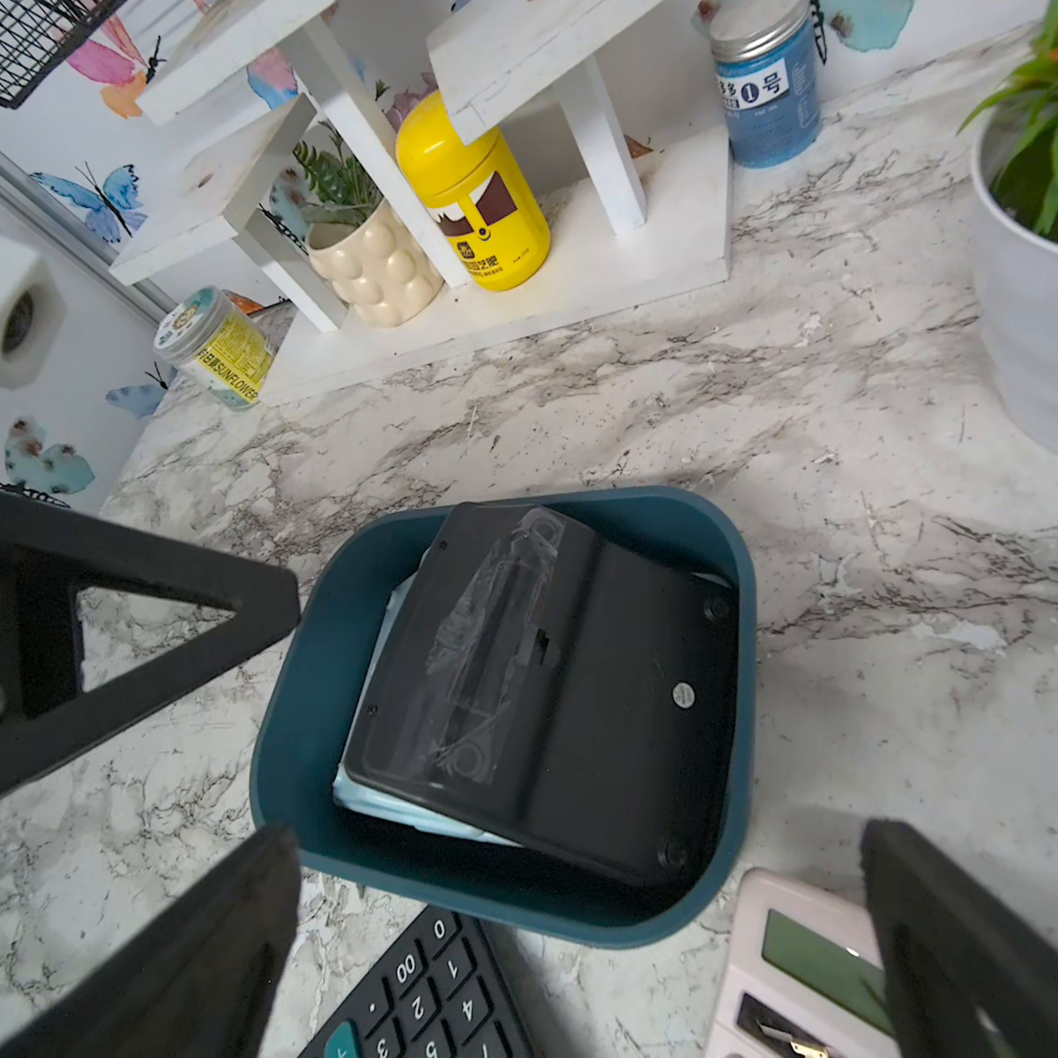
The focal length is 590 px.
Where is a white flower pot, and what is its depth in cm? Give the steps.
Position in the image: (376, 266)
Edges: (335, 290), (412, 235)
Apparent size = sqrt((412 - 335)**2 + (290 - 235)**2) = 95 px
Physical size ~ 7.8 cm
Distance = focal length * physical size / apparent size = 590 * 7.8 / 95 = 48.4 cm
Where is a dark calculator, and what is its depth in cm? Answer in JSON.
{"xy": [429, 1004], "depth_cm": 25.4}
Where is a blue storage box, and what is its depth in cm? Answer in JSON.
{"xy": [500, 887], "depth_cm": 23.9}
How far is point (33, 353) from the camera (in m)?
0.161
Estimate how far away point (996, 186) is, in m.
0.203
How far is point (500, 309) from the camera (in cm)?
47.1
